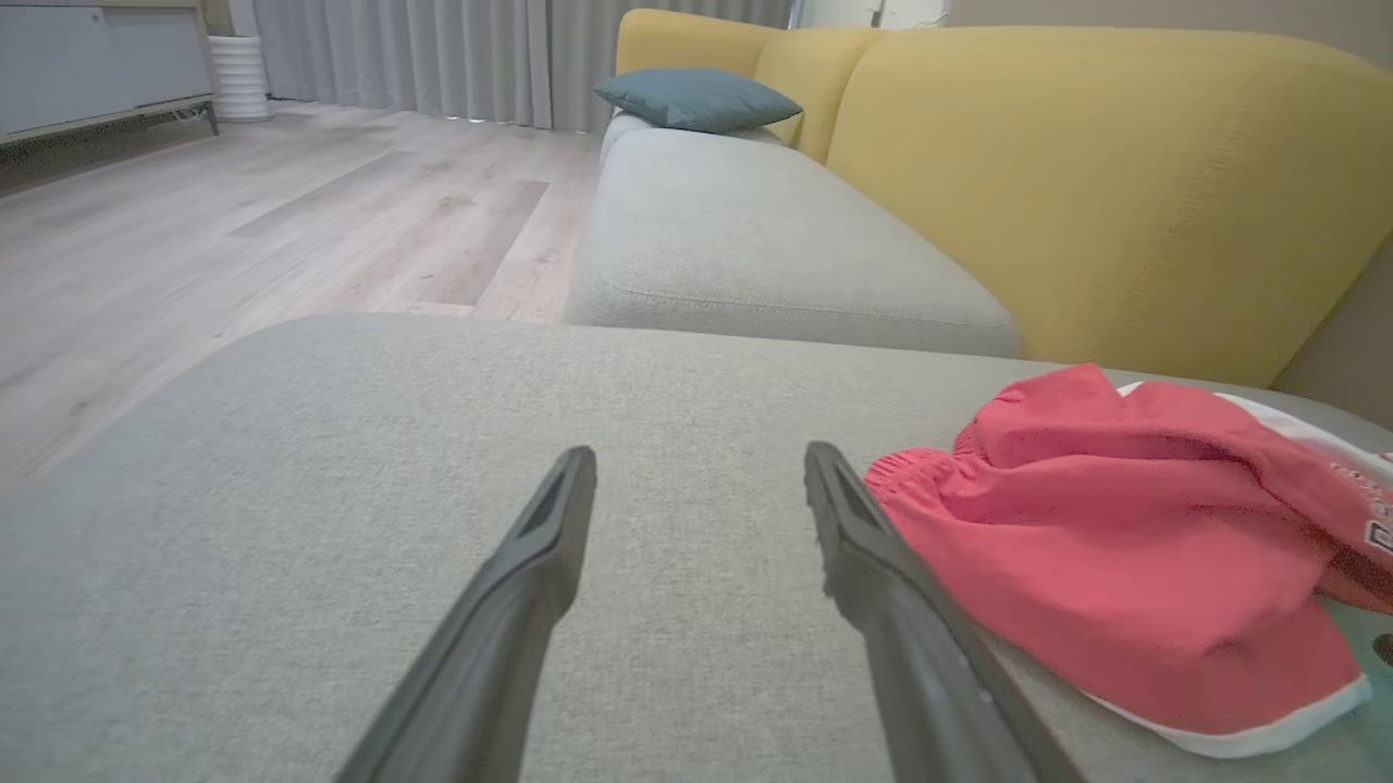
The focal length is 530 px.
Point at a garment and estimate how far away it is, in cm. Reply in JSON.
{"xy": [1129, 525], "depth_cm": 21.8}
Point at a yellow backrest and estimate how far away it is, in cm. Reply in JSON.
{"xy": [1144, 170], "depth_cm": 55.0}
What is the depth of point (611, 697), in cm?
17.9
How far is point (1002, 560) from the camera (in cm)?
20.3
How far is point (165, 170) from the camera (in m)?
1.710
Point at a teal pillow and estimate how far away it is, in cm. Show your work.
Position in the image: (689, 99)
Endpoints: (606, 100), (791, 100)
Size in pixels = 791 - 606 = 185 px
Physical size ≈ 56.6 cm
Depth = focal length * physical size / size in pixels = 530 * 56.6 / 185 = 162.2 cm
